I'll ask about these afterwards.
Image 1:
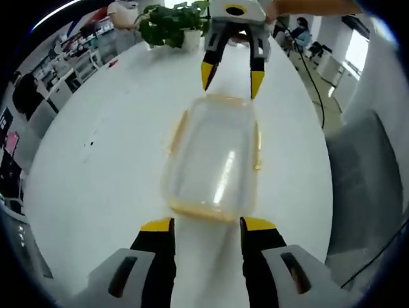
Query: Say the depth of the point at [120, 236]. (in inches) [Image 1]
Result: Approx. 7 inches.
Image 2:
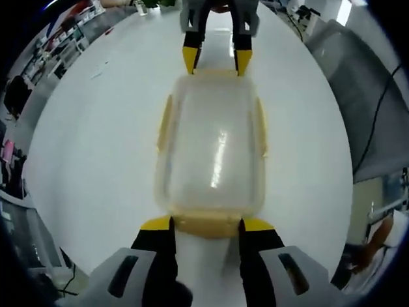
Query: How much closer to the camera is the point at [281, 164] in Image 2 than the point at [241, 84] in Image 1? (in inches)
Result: 8 inches.
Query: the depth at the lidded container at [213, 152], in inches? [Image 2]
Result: Approx. 6 inches.
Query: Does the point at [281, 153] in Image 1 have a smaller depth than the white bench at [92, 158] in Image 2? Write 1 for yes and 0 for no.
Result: 0
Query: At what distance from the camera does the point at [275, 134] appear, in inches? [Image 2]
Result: Approx. 6 inches.
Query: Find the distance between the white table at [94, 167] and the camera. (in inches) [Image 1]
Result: Approx. 10 inches.
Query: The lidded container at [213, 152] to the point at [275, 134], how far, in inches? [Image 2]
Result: Approx. 3 inches.
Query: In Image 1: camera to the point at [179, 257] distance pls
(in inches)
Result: Approx. 6 inches.
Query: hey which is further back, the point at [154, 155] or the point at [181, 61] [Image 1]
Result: The point at [181, 61].
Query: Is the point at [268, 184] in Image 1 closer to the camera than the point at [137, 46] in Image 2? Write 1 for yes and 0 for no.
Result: 1
